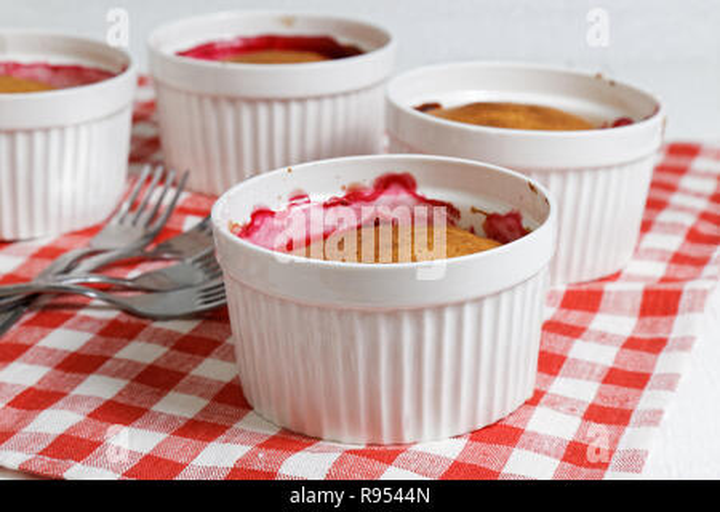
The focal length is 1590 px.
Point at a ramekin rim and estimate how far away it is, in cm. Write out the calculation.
Position in the image: (381, 266)
Edge pixels: (215, 228), (554, 212)
Apparent size = sqrt((554 - 215)^2 + (228 - 212)^2) = 339 px
Real size: about 8.9 cm
Distance = focal length * real size / apparent size = 1590 * 8.9 / 339 = 41.7 cm
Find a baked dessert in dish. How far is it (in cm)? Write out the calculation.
Position in the image: (375, 224)
Edge pixels: (231, 228), (525, 231)
Apparent size = sqrt((525 - 231)^2 + (231 - 228)^2) = 294 px
Real size: about 8.8 cm
Distance = focal length * real size / apparent size = 1590 * 8.8 / 294 = 47.6 cm
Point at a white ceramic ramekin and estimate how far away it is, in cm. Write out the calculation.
Position in the image: (389, 312)
Edge pixels: (232, 325), (543, 296)
Apparent size = sqrt((543 - 232)^2 + (325 - 296)^2) = 312 px
Real size: about 8.6 cm
Distance = focal length * real size / apparent size = 1590 * 8.6 / 312 = 43.8 cm
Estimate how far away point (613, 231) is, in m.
0.549
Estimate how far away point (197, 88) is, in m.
0.607
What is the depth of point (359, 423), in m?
0.439
